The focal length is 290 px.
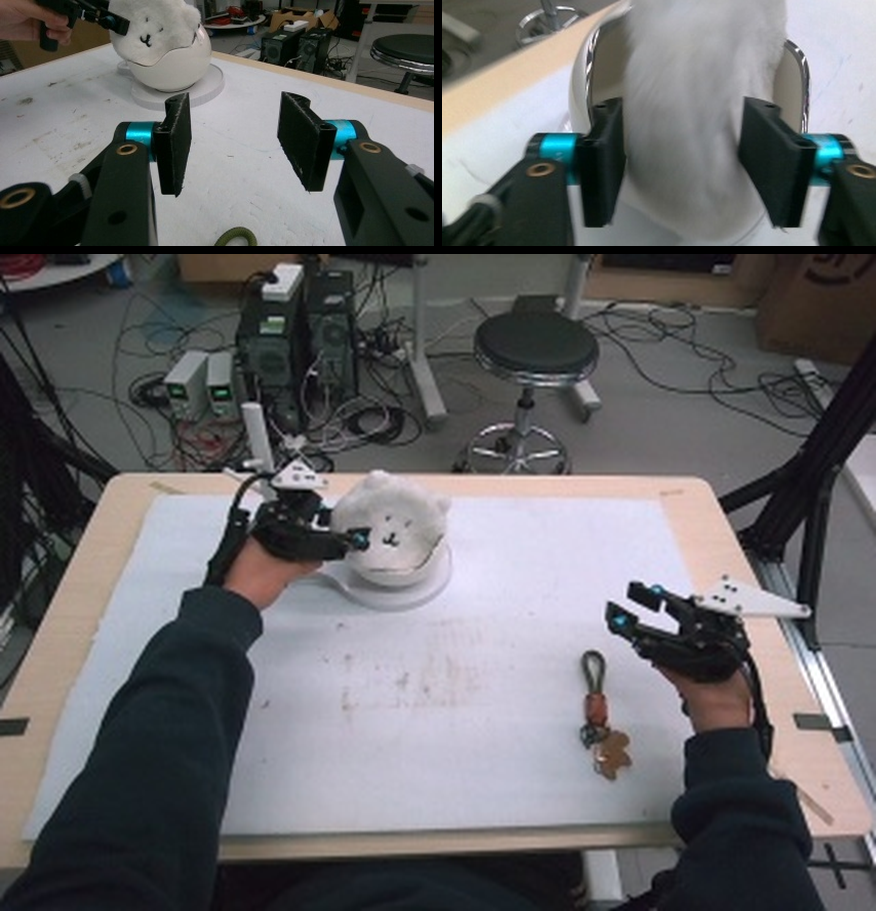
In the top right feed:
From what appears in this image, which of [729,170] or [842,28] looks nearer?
[729,170]

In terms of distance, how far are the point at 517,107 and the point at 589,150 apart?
0.205 m

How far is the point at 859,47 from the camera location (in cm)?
31.8

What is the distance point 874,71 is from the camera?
0.965 feet

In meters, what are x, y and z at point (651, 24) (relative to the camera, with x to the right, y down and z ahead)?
(-0.003, -0.040, 0.116)

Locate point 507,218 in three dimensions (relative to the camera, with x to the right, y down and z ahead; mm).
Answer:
(-30, 19, 55)

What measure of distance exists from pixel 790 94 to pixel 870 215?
0.403 ft

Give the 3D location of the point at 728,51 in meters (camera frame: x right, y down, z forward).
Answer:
(0.029, -0.029, 0.118)

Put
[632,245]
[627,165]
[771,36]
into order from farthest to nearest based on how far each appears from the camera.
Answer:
[632,245]
[771,36]
[627,165]

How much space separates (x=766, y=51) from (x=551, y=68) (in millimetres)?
216

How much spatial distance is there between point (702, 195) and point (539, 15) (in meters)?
1.335

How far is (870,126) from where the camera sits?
250 millimetres

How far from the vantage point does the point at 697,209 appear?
0.123 meters

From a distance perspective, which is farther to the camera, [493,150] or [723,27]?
[493,150]

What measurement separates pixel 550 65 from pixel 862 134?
298 millimetres

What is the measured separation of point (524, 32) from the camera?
1.249m

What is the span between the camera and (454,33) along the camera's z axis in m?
1.248

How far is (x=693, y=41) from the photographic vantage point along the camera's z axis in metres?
0.109

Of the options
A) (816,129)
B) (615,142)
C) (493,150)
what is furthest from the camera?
(816,129)

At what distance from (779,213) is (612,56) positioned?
0.108 meters

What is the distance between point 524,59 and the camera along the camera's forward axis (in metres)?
0.306

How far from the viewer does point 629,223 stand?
0.182 m

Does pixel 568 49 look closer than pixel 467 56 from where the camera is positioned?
Yes
